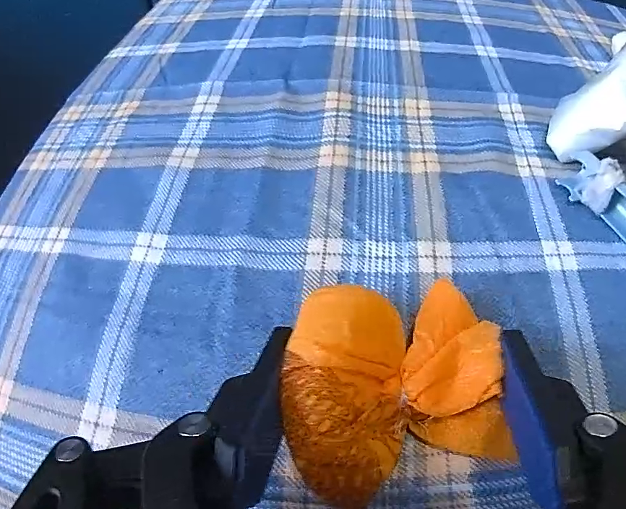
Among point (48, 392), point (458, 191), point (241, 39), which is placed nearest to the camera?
point (48, 392)

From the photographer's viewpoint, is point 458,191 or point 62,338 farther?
point 458,191

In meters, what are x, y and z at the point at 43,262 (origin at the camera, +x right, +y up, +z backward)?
(-0.112, -0.005, -0.159)

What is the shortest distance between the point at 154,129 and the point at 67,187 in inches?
1.99

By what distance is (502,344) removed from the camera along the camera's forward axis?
10.7cm

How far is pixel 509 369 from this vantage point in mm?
98

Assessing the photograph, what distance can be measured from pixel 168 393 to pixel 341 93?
15.5 centimetres

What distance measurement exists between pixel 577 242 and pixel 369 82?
5.07 inches

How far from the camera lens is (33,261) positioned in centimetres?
16.0

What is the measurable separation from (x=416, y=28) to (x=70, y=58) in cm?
44.1

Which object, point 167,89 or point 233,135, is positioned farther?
point 167,89

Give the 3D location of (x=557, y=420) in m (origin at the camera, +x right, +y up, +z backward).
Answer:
(0.046, -0.034, -0.073)

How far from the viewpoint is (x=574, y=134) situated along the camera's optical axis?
0.511 ft

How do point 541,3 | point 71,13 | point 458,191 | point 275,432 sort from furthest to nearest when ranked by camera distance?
point 71,13 → point 541,3 → point 458,191 → point 275,432

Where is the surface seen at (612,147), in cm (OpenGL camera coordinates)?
(12.4, 4.4, -15.2)

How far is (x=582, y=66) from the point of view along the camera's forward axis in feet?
0.728

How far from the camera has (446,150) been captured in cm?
17.9

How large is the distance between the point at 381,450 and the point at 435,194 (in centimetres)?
10.2

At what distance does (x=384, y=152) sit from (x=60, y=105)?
20.44 inches

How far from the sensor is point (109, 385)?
0.129 m

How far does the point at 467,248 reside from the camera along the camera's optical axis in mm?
149

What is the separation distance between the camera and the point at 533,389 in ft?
0.276
